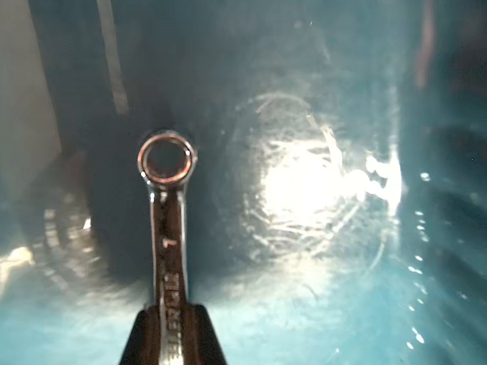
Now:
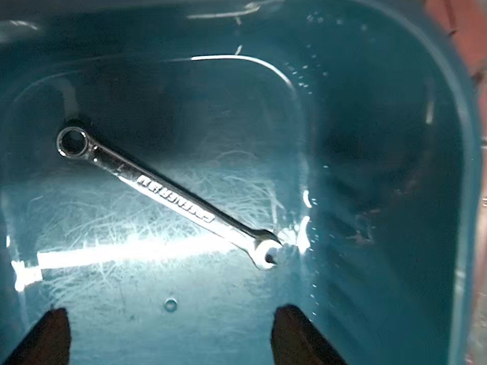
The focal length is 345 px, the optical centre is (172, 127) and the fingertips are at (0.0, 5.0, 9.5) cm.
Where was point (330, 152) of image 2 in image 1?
[460, 84]
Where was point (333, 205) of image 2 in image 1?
[458, 180]
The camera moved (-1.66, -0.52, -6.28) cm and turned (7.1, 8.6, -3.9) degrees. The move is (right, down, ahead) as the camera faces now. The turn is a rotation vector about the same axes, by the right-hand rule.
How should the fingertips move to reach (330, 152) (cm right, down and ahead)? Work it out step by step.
In image 1: (460, 84)
Lens distortion: small
Corrected for the turn = (460, 84) rotated by (-7.1, -8.6, 3.9) degrees = (381, 145)
Shift in x = 381 − 330 = 51 px
Pixels from centre = 381 − 172 = 209 px
Depth = (focal length × move right − pixels from centre × move ahead) / shift = (345 × (-1.66) − 209 × (-6.28)) / 51 = (-572.7 − (-1312.52)) / 51 = 739.82 / 51 = 14.5 cm
Right of the camera = (x − centre x) × depth / focal length = (330 − 172) × 14.5 / 345 = 6.6 cm
Down from the camera = (y − centre y) × depth / focal length = (152 − 127) × 14.5 / 345 = 1.1 cm
From the fingertips = (right, down, depth) − fingertips = (6.6, 1.1, 14.5) − (0.0, 5.0, 9.5) = (6.6, -3.9, 5.0) cm
Between the fingers? no
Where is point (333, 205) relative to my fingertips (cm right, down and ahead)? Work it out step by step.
In image 1: (458, 180)
Lens distortion: small
Corrected for the turn = (458, 180) rotated by (-7.1, -8.6, 3.9) degrees = (381, 233)
Shift in x = 381 − 333 = 48 px
Pixels from centre = 381 − 172 = 209 px
Depth = (focal length × move right − pixels from centre × move ahead) / shift = (345 × (-1.66) − 209 × (-6.28)) / 48 = (-572.7 − (-1312.52)) / 48 = 739.82 / 48 = 15.4 cm
Right of the camera ≈ 7.2 cm
Down from the camera ≈ 3.3 cm
From the fingertips = (right, down, depth) − fingertips = (7.2, 3.3, 15.4) − (0.0, 5.0, 9.5) = (7.2, -1.7, 5.9) cm
Between the fingers? no
